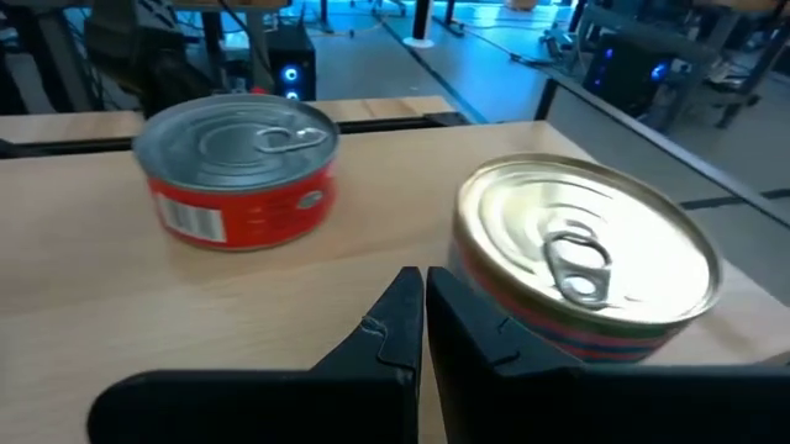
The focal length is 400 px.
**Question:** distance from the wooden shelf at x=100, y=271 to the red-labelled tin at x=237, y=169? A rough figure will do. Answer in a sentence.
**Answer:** Going straight from the wooden shelf at x=100, y=271 to the red-labelled tin at x=237, y=169 covers 0.06 meters.

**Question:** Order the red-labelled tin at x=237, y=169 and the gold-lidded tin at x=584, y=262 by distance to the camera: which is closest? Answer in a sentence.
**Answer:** Of the gold-lidded tin at x=584, y=262 and the red-labelled tin at x=237, y=169, the one nearer the lens is the gold-lidded tin.

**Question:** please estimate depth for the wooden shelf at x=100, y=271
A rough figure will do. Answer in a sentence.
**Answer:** The depth of the wooden shelf at x=100, y=271 is 0.15 meters.

